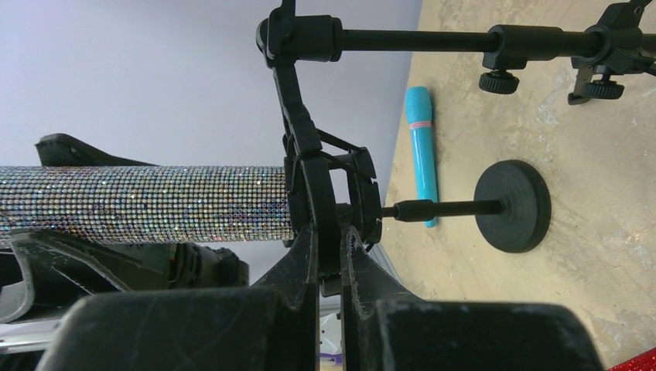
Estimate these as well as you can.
Input: Which is nearest the camera out of the clip at <321, 192> and the surface at <257, 118>?
Output: clip at <321, 192>
Input: How much more distant than the surface at <75, 236> is the surface at <430, 165>, in meters? Digits only.
Output: 0.409
Input: Relative to the camera, is the surface at <532, 166> farther off than the surface at <36, 53>? (Y/N)
Output: N.
